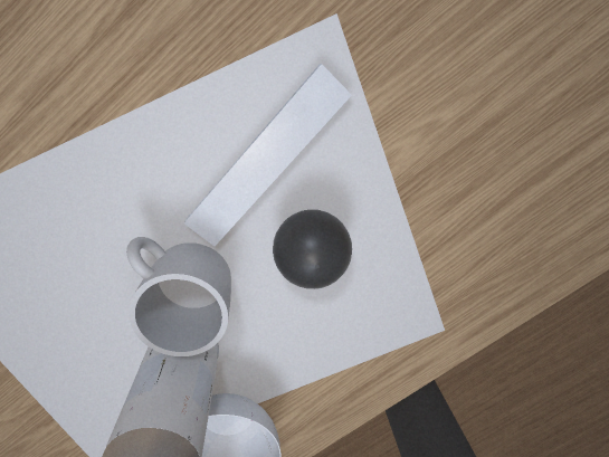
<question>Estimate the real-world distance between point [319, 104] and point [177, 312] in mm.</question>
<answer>224</answer>
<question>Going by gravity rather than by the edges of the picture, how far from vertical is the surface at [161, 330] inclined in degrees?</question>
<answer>1</answer>
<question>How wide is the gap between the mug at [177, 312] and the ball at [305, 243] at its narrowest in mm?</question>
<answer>45</answer>
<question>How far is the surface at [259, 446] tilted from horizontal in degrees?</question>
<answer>55</answer>
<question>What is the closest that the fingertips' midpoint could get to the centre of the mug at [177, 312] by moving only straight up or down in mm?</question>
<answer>119</answer>
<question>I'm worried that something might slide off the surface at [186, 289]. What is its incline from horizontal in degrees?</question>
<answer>0</answer>
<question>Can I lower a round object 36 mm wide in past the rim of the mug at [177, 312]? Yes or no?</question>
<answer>Yes</answer>
